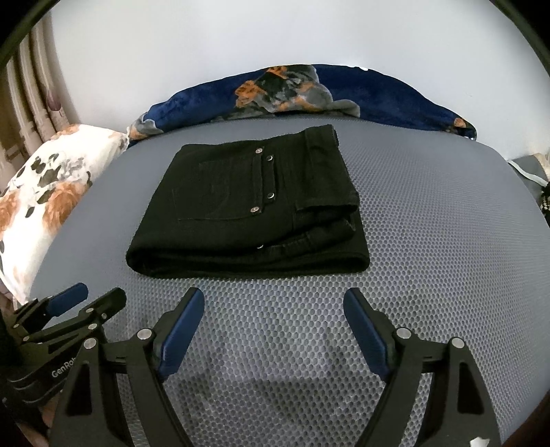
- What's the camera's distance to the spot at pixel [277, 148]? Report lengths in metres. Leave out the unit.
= 0.257
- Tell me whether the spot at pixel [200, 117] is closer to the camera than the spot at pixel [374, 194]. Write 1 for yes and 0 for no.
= 0
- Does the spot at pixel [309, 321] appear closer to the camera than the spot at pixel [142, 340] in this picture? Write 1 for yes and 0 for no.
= 0
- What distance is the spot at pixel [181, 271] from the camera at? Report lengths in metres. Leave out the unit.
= 0.204
